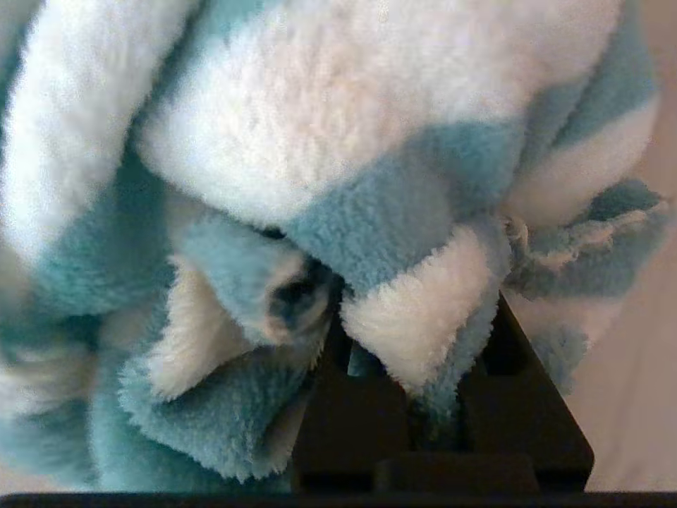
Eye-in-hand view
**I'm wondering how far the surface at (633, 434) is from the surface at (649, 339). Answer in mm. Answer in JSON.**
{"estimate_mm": 35}

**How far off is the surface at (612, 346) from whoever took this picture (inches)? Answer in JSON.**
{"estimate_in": 6.1}

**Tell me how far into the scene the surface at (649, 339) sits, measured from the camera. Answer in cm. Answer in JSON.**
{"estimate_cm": 15.6}

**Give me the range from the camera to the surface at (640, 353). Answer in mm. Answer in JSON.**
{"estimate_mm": 155}

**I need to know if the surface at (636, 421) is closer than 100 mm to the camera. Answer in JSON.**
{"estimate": false}

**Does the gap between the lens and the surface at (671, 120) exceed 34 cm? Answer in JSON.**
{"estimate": false}

